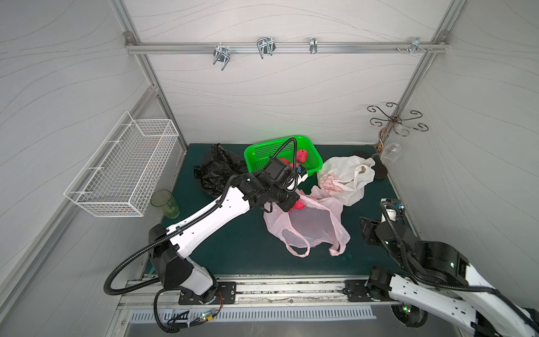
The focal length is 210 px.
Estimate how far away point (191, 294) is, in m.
0.742
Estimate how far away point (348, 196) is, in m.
0.949
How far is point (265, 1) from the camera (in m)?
0.737
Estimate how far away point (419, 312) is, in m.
0.714
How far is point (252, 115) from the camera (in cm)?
110.5
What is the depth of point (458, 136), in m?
0.742
